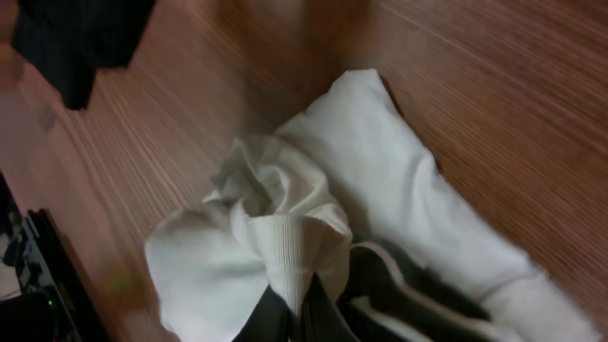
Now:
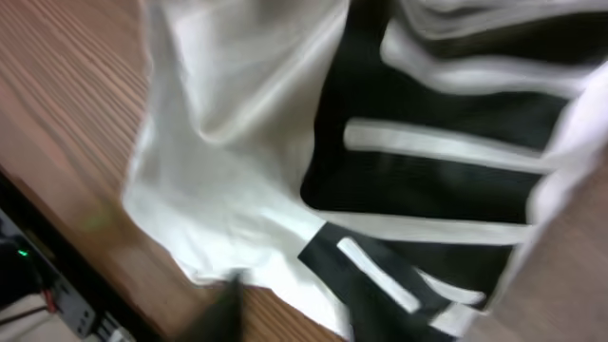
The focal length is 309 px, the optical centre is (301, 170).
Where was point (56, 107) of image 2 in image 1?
[114, 186]
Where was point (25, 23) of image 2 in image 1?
[112, 124]
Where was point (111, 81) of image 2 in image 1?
[162, 175]
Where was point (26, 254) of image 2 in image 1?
[53, 304]
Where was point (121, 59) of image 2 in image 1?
[174, 161]
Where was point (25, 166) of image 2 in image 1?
[74, 227]
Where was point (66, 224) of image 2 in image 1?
[91, 282]
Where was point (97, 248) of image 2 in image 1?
[112, 309]
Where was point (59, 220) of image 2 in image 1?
[87, 278]
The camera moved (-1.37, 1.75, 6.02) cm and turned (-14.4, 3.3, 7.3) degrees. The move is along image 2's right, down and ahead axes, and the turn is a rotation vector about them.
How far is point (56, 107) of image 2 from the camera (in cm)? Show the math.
In image 1: (114, 186)
Lens distortion: small
Without the rotation = (114, 186) rotated by (14.4, -3.3, -7.3) degrees = (86, 133)
Shift in x = 86 - 56 = 30 px
Pixels from centre = 86 - 301 = -215 px
Depth = (focal length * move right - pixels from centre * move ahead) / shift = (309 * (-1.37) - (-215) * 6.02) / 30 = (-423.33 - (-1294.3)) / 30 = 870.97 / 30 = 29.0 cm
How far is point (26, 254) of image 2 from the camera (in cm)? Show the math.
In image 1: (53, 304)
Lens distortion: small
Without the rotation = (53, 304) rotated by (14.4, -3.3, -7.3) degrees = (59, 253)
Shift in x = 59 - 26 = 33 px
Pixels from centre = 59 - 301 = -242 px
Depth = (focal length * move right - pixels from centre * move ahead) / shift = (309 * (-1.37) - (-242) * 6.02) / 33 = (-423.33 - (-1456.84)) / 33 = 1033.51 / 33 = 31.3 cm
